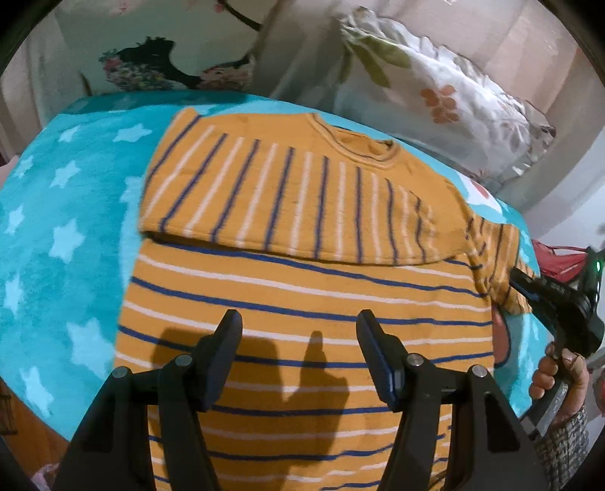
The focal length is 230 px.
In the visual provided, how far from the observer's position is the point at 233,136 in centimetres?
22.9

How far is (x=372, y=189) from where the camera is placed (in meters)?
0.239

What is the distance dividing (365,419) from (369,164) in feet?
0.938

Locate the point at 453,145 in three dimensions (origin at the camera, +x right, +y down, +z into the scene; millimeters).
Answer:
(283, -197, 323)

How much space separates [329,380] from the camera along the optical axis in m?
0.158

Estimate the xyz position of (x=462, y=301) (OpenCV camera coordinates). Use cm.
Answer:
(19.5, 5.9, 22.4)

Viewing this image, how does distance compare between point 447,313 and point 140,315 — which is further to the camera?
point 447,313

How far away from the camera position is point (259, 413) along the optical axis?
0.135 metres

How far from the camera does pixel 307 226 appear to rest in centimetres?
19.8

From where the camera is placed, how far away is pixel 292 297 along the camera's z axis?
0.181 meters

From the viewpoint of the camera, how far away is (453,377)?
6.3 cm

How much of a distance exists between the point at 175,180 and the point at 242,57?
22.7cm

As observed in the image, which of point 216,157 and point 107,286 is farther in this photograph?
point 216,157

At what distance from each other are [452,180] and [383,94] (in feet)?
0.665

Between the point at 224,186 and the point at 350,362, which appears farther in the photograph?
the point at 224,186

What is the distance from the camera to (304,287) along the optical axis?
18.7 centimetres

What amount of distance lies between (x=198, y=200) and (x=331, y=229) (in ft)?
0.389
